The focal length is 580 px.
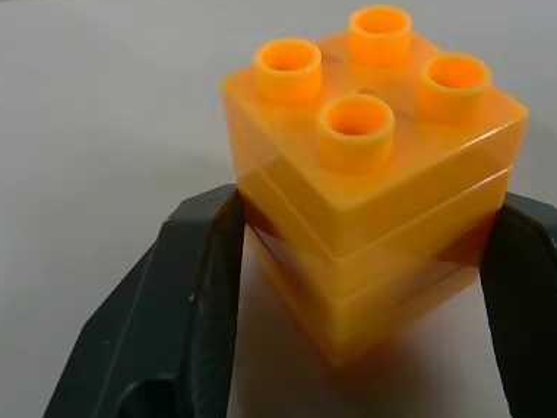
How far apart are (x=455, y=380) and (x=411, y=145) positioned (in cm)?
4.1

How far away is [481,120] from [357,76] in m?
0.020

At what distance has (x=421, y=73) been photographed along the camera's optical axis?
0.077m

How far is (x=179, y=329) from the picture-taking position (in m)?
0.064

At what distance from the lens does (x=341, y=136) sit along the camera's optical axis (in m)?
0.070

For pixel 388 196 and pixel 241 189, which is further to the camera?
pixel 241 189

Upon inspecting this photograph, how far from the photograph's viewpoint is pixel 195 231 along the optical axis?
0.080 meters

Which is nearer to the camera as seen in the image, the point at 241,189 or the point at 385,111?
the point at 385,111

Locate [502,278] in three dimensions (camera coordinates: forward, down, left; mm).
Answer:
(87, 11, -34)

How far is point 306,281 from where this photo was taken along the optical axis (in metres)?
0.090

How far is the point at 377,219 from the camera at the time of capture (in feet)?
0.244

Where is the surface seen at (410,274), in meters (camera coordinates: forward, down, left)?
(0.088, 0.010, -0.020)

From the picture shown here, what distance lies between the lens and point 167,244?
0.254ft

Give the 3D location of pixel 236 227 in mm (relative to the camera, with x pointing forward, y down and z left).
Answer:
(95, 3, 7)

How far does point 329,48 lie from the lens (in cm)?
9.1

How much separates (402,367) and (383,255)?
0.024 metres

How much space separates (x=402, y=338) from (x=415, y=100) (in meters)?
0.040

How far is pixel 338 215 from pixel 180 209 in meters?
0.029

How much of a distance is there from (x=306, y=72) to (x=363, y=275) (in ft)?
0.097

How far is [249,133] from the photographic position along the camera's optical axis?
0.085 meters
